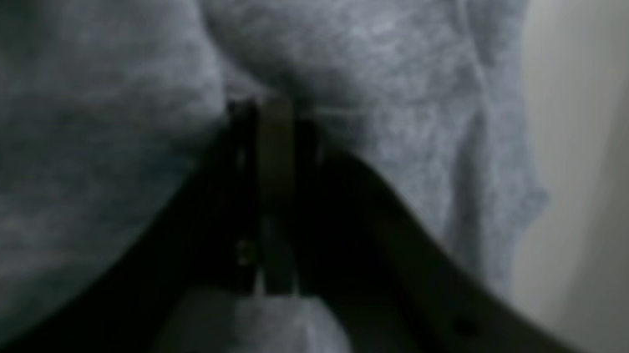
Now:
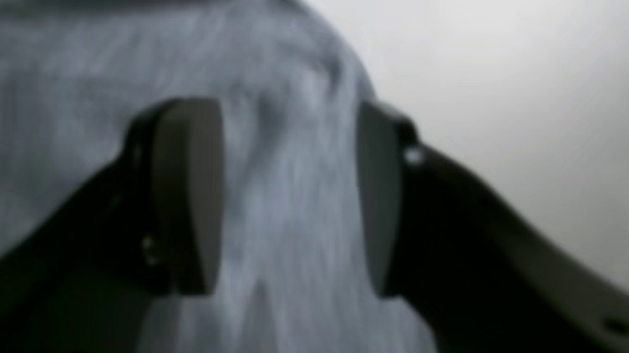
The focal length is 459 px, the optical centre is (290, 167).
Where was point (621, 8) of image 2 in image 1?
out of view
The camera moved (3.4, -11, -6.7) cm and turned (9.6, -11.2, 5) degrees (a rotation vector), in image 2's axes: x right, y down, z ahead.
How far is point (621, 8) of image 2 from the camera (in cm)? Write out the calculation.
Same point in image 1: out of view, so can't triangulate
Depth ≈ 22.8 cm
